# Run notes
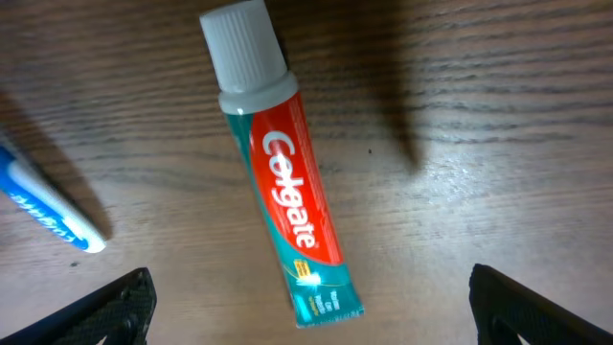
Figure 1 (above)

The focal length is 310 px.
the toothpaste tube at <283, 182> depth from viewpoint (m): 0.09
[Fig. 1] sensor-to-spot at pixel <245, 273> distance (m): 0.15
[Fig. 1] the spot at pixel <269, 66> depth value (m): 0.08
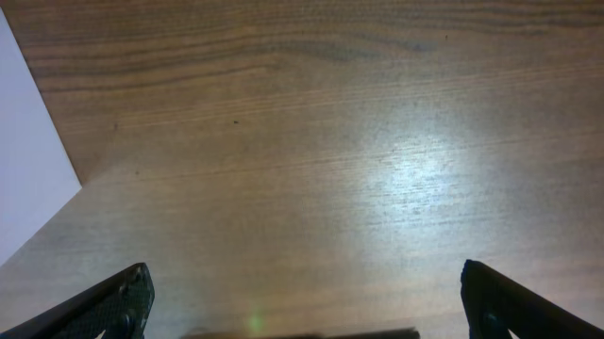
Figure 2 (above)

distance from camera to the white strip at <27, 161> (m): 0.19
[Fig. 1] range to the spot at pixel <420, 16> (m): 0.08
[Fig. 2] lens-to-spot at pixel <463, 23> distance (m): 0.19
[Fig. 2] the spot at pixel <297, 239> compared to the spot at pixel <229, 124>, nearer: spot at pixel <229, 124>
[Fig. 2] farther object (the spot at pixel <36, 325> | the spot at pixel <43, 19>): spot at pixel <43, 19>
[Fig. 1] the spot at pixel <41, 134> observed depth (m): 0.11
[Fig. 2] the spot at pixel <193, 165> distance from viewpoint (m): 0.23
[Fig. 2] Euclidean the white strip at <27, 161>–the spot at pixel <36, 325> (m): 0.18
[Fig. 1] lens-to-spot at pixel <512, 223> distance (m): 0.12
